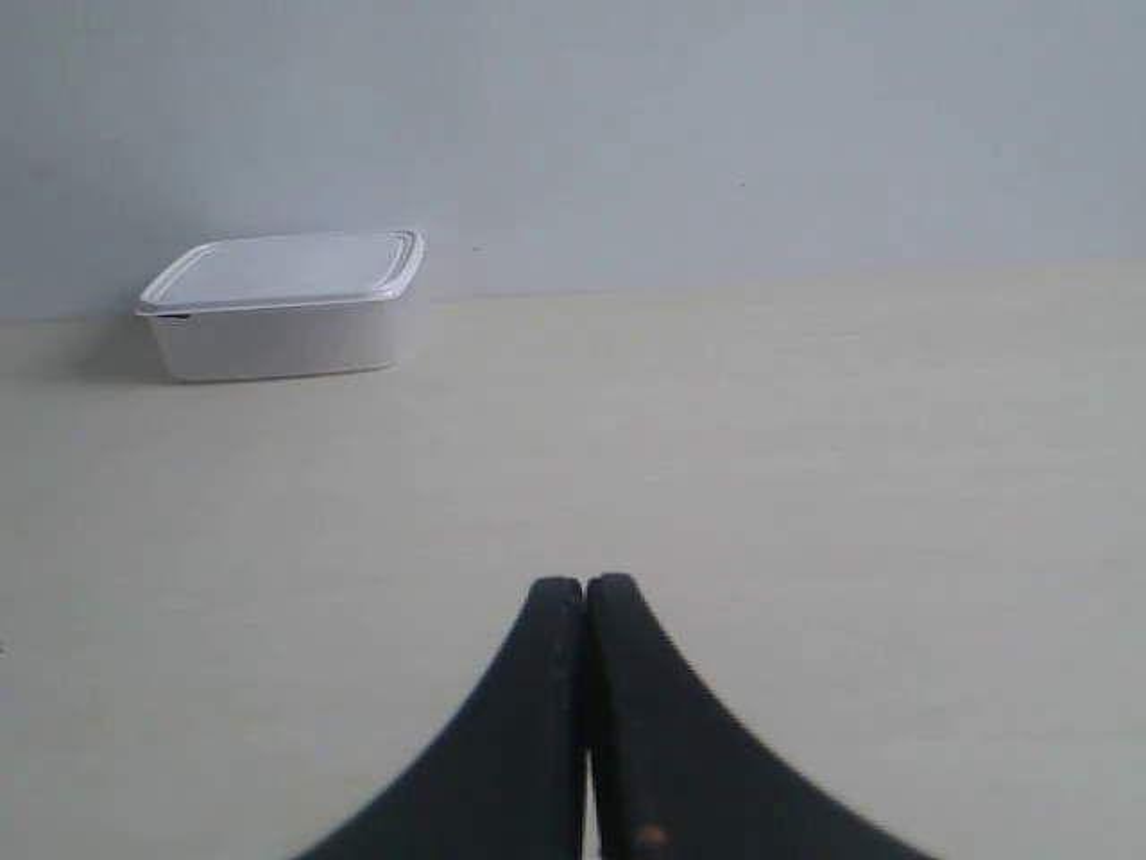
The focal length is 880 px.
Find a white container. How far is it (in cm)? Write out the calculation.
Position in the image: (289, 305)
Edges: (138, 315), (405, 300)
Size in the image = √((405 - 138)² + (315 - 300)²) = 267 px
Actual size ≈ 18.0 cm
Depth = focal length × actual size / size in the image = 880 × 18.0 / 267 = 59.3 cm
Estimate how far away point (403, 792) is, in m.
0.070
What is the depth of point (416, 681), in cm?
37.2
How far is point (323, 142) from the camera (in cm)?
66.7
